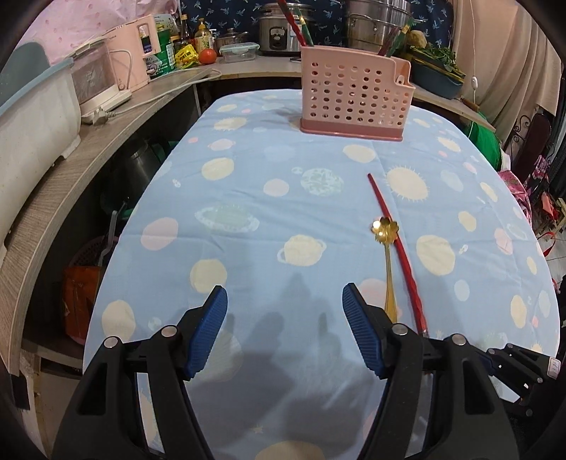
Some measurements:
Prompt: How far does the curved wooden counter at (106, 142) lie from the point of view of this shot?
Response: 0.231m

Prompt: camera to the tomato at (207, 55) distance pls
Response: 0.616m

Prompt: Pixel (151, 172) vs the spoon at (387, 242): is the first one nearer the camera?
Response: no

